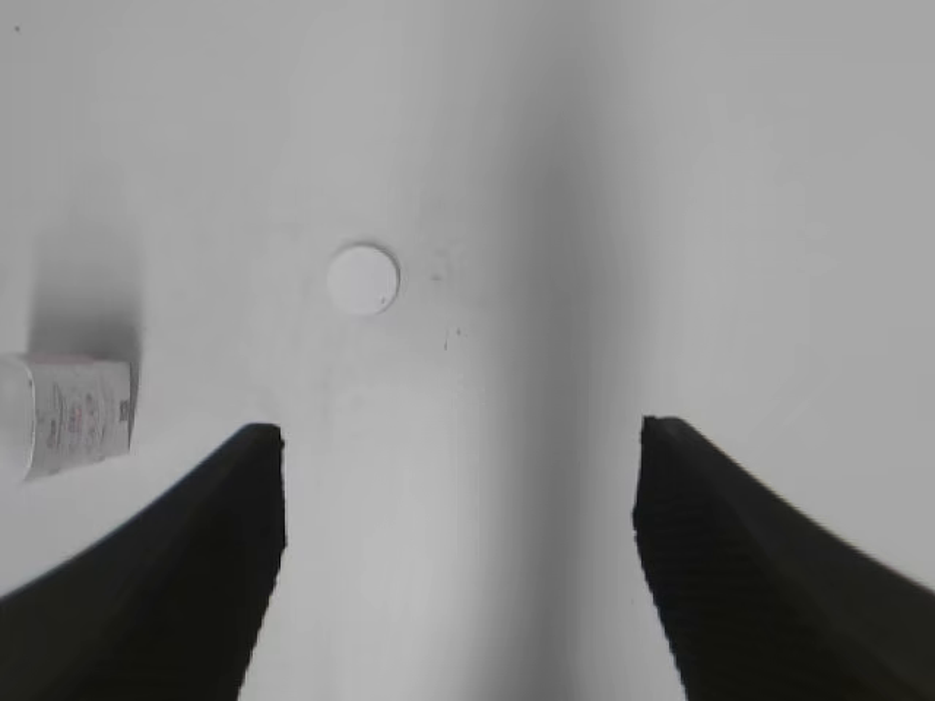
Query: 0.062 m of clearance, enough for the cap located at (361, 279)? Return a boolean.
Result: True
